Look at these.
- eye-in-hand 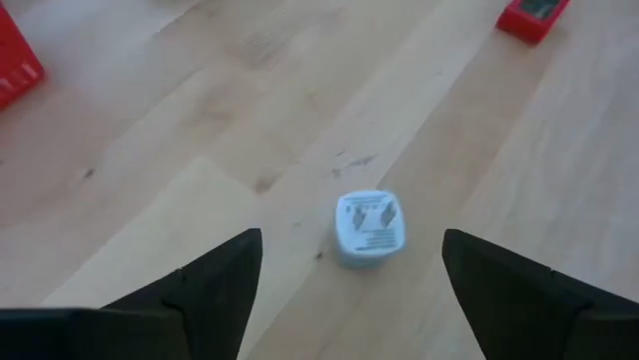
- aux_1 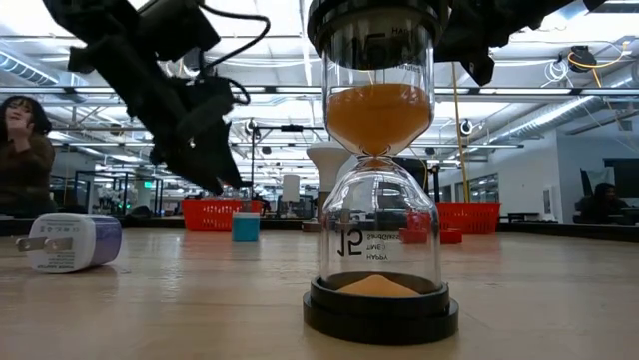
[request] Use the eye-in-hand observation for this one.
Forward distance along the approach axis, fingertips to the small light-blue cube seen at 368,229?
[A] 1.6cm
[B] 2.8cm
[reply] B
